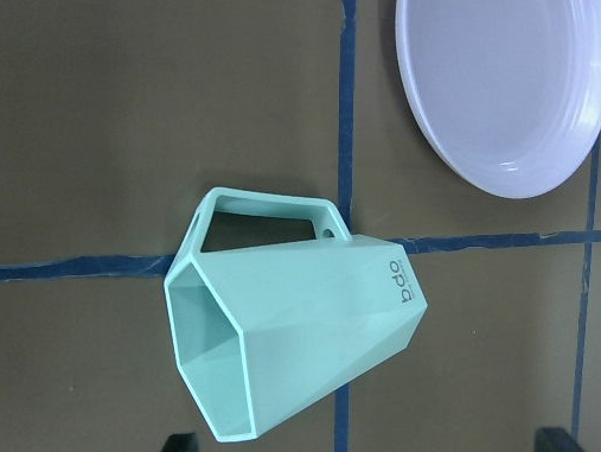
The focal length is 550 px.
point (534, 38) or point (185, 305) farther away	Point (534, 38)
point (212, 62) or point (543, 20) farther away	Point (543, 20)
point (488, 129) or point (190, 74) farther away	Point (488, 129)
sensor-to-point (32, 186) distance	23.7cm
measured distance point (185, 305) to point (32, 186)	8.6cm
